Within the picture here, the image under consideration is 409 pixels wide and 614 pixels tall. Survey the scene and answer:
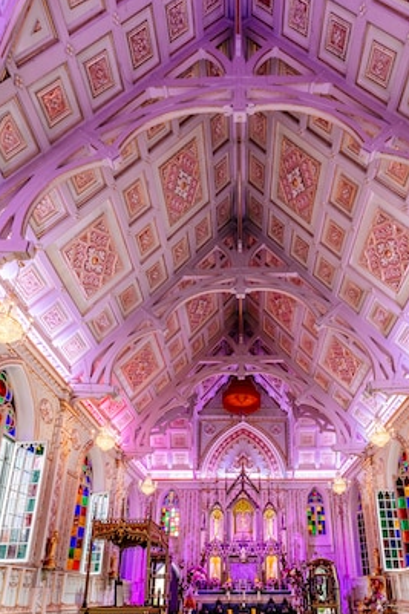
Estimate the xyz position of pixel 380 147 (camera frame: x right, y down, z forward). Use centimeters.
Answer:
(297, -268, 835)

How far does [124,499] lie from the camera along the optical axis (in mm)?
18550

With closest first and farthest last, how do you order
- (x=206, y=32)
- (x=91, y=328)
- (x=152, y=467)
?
(x=206, y=32) < (x=91, y=328) < (x=152, y=467)

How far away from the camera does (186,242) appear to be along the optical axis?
1427 cm

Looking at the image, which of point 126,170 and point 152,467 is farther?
point 152,467

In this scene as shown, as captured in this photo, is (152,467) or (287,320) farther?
(152,467)

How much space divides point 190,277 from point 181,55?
6343 mm

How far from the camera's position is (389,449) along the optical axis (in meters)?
14.9

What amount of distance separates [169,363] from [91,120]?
10438mm

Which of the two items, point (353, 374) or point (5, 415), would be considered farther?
point (353, 374)

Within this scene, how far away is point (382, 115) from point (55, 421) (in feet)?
30.5

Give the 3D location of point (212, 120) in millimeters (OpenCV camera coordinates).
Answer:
(182, -4314, 11653)

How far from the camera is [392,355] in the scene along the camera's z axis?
40.5 feet

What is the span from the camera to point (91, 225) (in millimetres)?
10629

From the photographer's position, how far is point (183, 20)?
940 centimetres

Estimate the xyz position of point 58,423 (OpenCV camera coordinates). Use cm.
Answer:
(-321, 256, 1204)

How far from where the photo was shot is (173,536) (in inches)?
860

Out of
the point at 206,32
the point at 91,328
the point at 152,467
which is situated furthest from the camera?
the point at 152,467

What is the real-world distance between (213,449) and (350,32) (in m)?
18.4

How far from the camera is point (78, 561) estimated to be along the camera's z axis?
14414mm

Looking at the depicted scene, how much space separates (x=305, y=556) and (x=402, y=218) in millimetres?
16040

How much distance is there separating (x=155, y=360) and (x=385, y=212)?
30.8 feet

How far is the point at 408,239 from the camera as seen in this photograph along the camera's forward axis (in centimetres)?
1002
